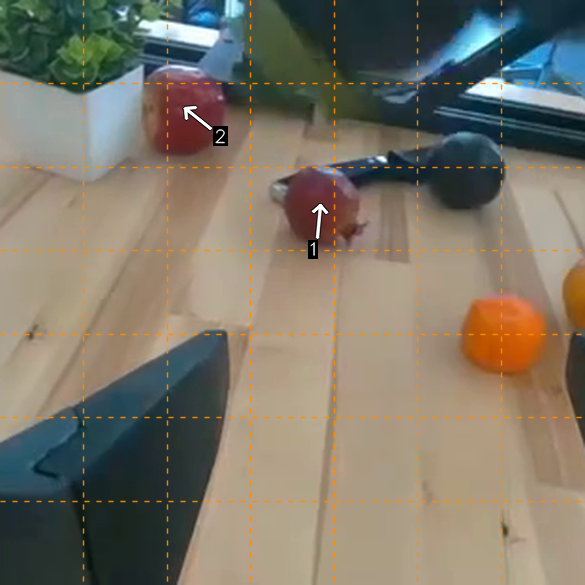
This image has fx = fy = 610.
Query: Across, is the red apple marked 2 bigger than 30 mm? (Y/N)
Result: Y
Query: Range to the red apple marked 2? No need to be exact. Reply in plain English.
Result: The range from the camera to the red apple marked 2 is 433 mm.
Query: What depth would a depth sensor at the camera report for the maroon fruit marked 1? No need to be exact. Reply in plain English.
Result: From the lens, the maroon fruit marked 1 is about 386 mm away.
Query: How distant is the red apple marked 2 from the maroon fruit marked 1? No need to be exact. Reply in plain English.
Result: A string stretched from the maroon fruit marked 1 to the red apple marked 2 would measure 132 mm.
